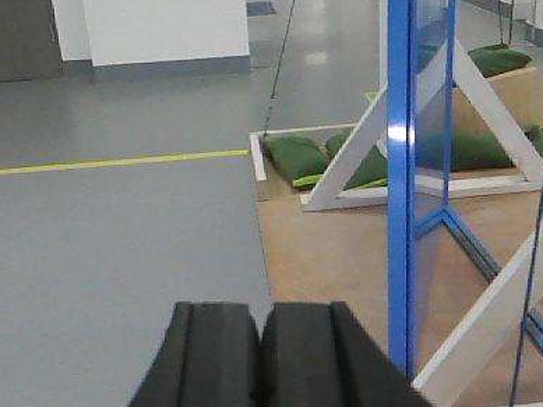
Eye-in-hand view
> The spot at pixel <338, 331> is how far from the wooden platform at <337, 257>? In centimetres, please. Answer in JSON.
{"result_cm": 198.3}
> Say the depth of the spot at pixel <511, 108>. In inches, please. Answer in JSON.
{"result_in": 105.0}
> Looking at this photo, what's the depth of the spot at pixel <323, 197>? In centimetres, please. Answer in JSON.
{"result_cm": 235.7}
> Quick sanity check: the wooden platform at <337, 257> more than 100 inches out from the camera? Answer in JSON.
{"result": false}
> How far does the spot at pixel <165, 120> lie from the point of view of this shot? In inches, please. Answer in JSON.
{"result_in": 137.6}
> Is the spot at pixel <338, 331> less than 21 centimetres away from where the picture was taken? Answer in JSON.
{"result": true}
